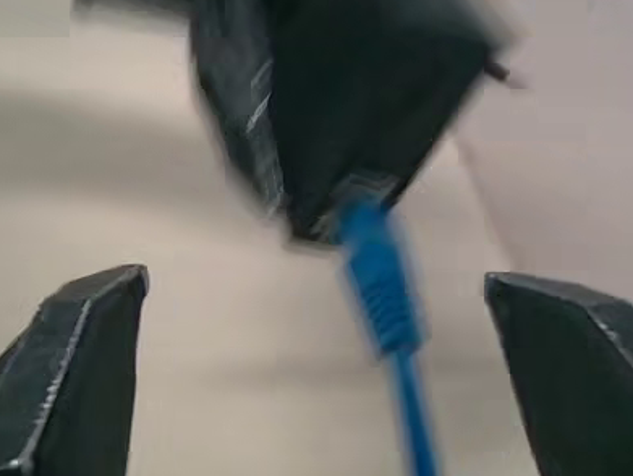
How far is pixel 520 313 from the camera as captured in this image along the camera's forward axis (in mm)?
97

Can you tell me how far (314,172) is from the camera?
0.411ft

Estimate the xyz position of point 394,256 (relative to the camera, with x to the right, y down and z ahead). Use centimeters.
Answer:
(1.5, 0.3, 12.5)

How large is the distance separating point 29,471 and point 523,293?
69 millimetres

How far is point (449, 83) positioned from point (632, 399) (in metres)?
0.064

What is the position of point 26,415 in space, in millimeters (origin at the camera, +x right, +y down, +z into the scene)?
(-28, 17, 60)

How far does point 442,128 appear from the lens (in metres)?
0.122

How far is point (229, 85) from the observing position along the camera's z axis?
13.4 cm

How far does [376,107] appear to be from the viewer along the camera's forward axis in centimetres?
11.7

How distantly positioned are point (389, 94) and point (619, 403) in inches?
2.53

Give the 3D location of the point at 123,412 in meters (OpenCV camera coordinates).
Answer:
(-0.025, 0.022, 0.082)

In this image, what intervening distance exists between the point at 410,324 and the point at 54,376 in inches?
2.70

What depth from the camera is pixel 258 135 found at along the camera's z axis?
12.8cm

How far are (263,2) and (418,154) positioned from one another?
0.046 meters

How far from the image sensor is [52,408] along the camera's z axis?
6.1cm

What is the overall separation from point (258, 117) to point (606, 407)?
8.1 cm

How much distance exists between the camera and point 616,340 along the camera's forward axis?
7.4cm

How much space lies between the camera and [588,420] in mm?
78
